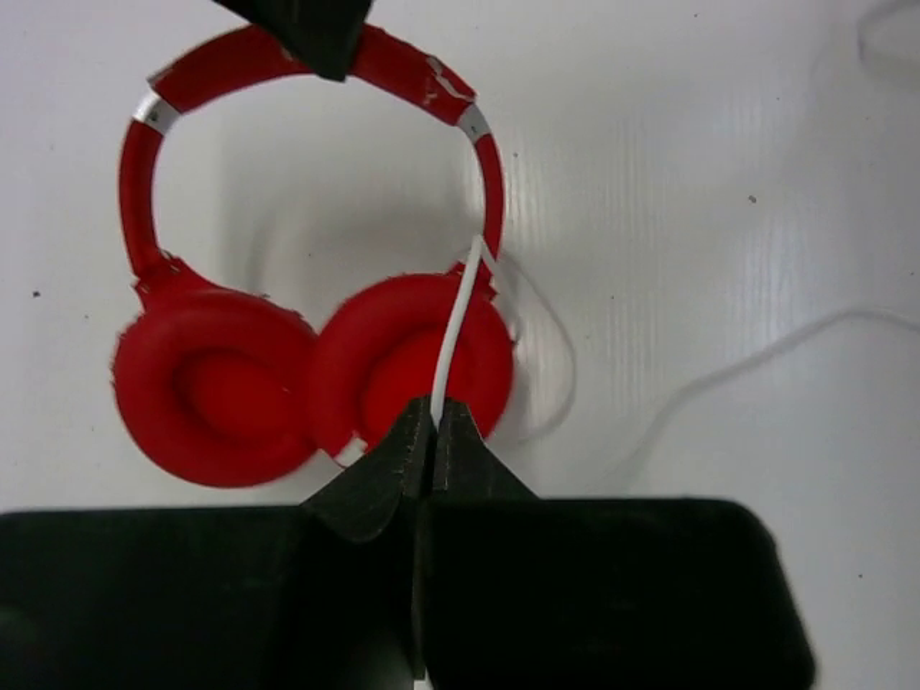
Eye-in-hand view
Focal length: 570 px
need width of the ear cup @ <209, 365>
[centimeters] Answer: 7.3
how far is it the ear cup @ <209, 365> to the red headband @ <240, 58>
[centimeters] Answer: 12.9
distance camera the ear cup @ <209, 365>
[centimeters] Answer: 22.8
